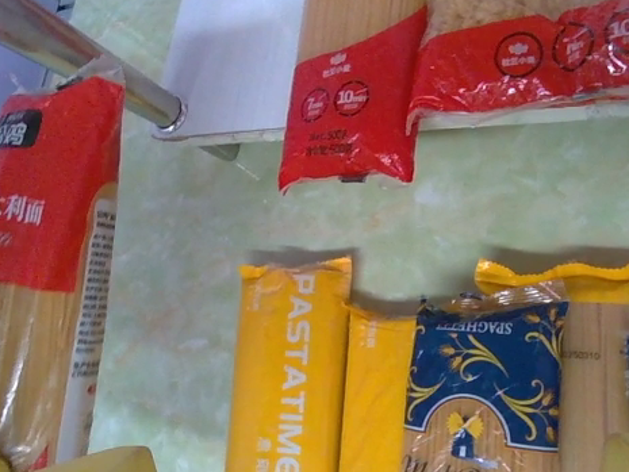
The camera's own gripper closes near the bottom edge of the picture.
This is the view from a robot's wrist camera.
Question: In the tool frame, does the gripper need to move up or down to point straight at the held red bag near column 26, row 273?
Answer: For pointing at the held red bag near column 26, row 273, the required vertical shift in gripper coordinates is down.

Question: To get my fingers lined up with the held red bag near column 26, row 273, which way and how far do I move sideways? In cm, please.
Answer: Should be 16 centimeters to the left.

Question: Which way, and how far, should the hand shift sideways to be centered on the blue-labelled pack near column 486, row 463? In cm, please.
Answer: 6 centimeters to the right, more or less.

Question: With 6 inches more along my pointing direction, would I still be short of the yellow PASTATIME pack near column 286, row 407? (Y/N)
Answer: Y.

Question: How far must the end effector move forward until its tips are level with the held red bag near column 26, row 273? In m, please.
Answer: Approx. 0.15 meters.

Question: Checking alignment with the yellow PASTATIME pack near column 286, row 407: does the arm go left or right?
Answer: Left, as far as I can tell.

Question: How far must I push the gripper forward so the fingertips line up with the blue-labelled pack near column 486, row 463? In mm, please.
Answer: Close to 121 millimeters.

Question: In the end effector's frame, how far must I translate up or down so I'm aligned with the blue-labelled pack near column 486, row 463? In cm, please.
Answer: The gripper's vertical error to the blue-labelled pack near column 486, row 463, expressed in its own frame, is 12 centimeters down.

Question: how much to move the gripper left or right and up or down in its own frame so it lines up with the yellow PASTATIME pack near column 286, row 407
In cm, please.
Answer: You'd move 5 centimeters to the left and 15 centimeters down.

